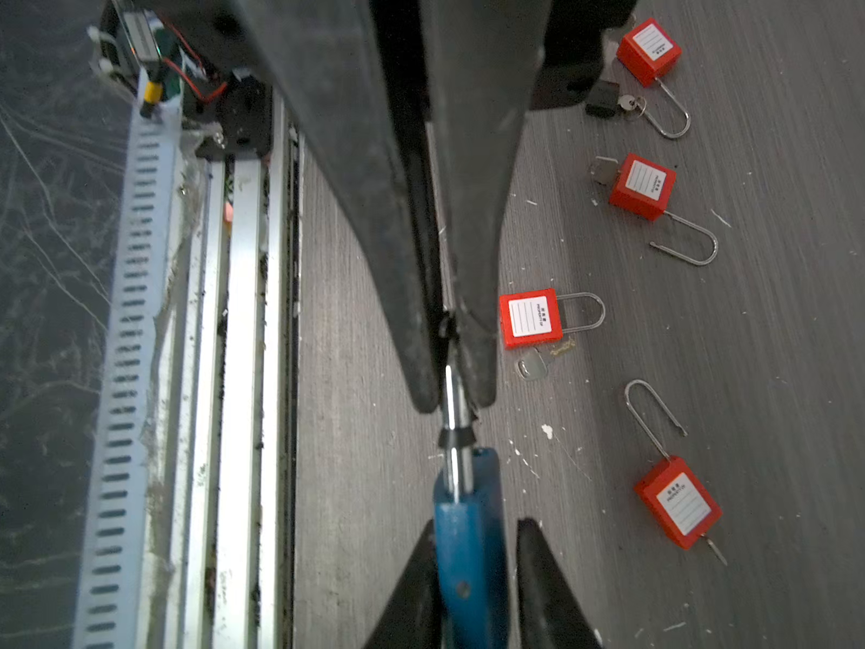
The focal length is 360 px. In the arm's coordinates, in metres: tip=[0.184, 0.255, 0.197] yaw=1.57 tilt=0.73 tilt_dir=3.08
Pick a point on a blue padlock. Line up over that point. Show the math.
Blue padlock: at (471, 540)
Going straight down, the gripper lands at: (479, 535)
Offset right in the picture ≈ -0.003 m
Offset up in the picture ≈ 0.005 m
Picture right, in the arm's axes = (cos(yaw), sin(yaw)) = (cos(1.57), sin(1.57)) = (0.001, 1.000)
Picture up, in the arm's axes = (-sin(yaw), cos(yaw)) = (-1.000, 0.001)
Move = offset right * picture right + offset up * picture up = -0.003 * (0.001, 1.000) + 0.005 * (-1.000, 0.001) = (-0.005, -0.003) m
Goal = tip + move = (0.184, 0.255) + (-0.005, -0.003) = (0.179, 0.252) m
Length of the move = sqrt((-0.005)^2 + (-0.003)^2) = 0.006 m
Already lined up (within 0.02 m)? 0.006 < 0.02, so yes
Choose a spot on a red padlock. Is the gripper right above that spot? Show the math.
Red padlock: at (530, 318)
Going straight down, the gripper lands at: (479, 535)
Offset right in the picture ≈ 0.048 m
Offset up in the picture ≈ 0.104 m
Picture right, in the arm's axes = (cos(yaw), sin(yaw)) = (cos(1.57), sin(1.57)) = (0.001, 1.000)
Picture up, in the arm's axes = (-sin(yaw), cos(yaw)) = (-1.000, 0.001)
Move = offset right * picture right + offset up * picture up = 0.048 * (0.001, 1.000) + 0.104 * (-1.000, 0.001) = (-0.104, 0.048) m
Goal = tip + move = (0.184, 0.255) + (-0.104, 0.048) = (0.080, 0.303) m
Length of the move = sqrt((-0.104)^2 + 0.048^2) = 0.115 m
Lined up (within 0.02 m)? 0.115 >= 0.02, so no
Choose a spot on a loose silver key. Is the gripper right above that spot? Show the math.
Loose silver key: at (530, 368)
Going straight down, the gripper lands at: (479, 535)
Offset right in the picture ≈ 0.050 m
Offset up in the picture ≈ 0.070 m
Picture right, in the arm's axes = (cos(yaw), sin(yaw)) = (cos(1.57), sin(1.57)) = (0.001, 1.000)
Picture up, in the arm's axes = (-sin(yaw), cos(yaw)) = (-1.000, 0.001)
Move = offset right * picture right + offset up * picture up = 0.050 * (0.001, 1.000) + 0.070 * (-1.000, 0.001) = (-0.070, 0.050) m
Goal = tip + move = (0.184, 0.255) + (-0.070, 0.050) = (0.114, 0.305) m
Length of the move = sqrt((-0.070)^2 + 0.050^2) = 0.086 m
Lined up (within 0.02 m)? 0.086 >= 0.02, so no
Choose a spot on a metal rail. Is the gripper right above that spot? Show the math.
Metal rail: at (252, 337)
Going straight down, the gripper lands at: (479, 535)
Offset right in the picture ≈ -0.171 m
Offset up in the picture ≈ 0.094 m
Picture right, in the arm's axes = (cos(yaw), sin(yaw)) = (cos(1.57), sin(1.57)) = (0.001, 1.000)
Picture up, in the arm's axes = (-sin(yaw), cos(yaw)) = (-1.000, 0.001)
Move = offset right * picture right + offset up * picture up = -0.171 * (0.001, 1.000) + 0.094 * (-1.000, 0.001) = (-0.094, -0.171) m
Goal = tip + move = (0.184, 0.255) + (-0.094, -0.171) = (0.090, 0.084) m
Length of the move = sqrt((-0.094)^2 + (-0.171)^2) = 0.195 m
Lined up (within 0.02 m)? 0.195 >= 0.02, so no
